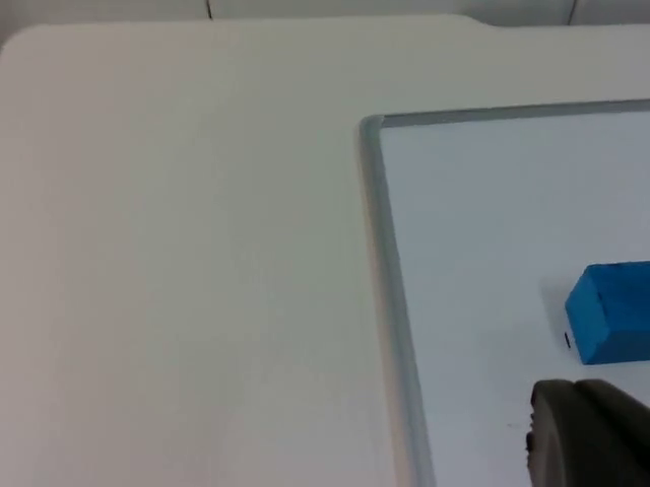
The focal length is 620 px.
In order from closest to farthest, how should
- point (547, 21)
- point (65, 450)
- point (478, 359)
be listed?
1. point (65, 450)
2. point (478, 359)
3. point (547, 21)

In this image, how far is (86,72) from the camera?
59.6 centimetres

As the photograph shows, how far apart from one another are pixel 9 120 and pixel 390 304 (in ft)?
1.237

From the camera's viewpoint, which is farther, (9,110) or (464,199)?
(9,110)

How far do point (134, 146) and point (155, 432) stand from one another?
25.9cm

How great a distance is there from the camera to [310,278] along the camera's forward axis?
45.6cm

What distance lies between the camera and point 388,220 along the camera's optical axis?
1.605 feet

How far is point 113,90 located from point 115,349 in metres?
0.274

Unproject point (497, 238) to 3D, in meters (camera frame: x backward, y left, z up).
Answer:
(-0.477, -0.129, 0.012)

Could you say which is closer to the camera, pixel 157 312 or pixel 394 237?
pixel 157 312

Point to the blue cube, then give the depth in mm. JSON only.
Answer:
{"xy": [611, 325], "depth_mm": 373}

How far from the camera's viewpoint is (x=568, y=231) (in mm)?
481

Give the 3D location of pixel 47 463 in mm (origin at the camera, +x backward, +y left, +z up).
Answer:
(-374, 168, -124)

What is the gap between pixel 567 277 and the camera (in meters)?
0.456

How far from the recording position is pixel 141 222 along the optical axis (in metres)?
0.486

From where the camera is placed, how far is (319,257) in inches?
18.41

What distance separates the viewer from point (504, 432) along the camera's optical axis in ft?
1.275

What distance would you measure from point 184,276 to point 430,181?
8.35 inches
